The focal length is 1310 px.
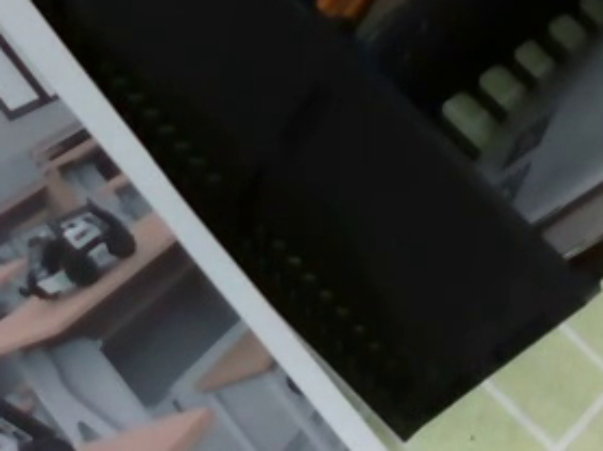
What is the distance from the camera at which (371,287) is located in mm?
366

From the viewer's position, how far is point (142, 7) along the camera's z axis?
36.7cm

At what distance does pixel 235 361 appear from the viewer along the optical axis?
1.162 feet

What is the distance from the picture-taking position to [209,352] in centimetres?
35.2

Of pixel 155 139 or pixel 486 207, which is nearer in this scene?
pixel 486 207

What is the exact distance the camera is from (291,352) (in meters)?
0.36

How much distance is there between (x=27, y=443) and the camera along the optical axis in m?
0.32

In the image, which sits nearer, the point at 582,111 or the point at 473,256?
the point at 473,256

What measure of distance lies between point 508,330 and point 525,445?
8.4 cm

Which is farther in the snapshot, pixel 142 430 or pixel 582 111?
pixel 582 111

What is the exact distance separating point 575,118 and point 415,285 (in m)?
0.09

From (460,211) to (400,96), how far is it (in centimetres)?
3.2

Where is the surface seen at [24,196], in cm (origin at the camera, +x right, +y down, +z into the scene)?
(-7.6, -0.8, 35.5)

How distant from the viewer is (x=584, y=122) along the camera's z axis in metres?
0.40

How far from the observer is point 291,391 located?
1.169 feet

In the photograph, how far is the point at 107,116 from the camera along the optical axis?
380 mm

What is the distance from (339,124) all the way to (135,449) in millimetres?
98

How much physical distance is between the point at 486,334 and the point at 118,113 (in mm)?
128

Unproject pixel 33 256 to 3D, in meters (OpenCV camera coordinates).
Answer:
(-0.071, 0.008, 0.346)

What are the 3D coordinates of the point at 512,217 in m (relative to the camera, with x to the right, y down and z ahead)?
(0.050, -0.002, 0.326)

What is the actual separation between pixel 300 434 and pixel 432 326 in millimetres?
46
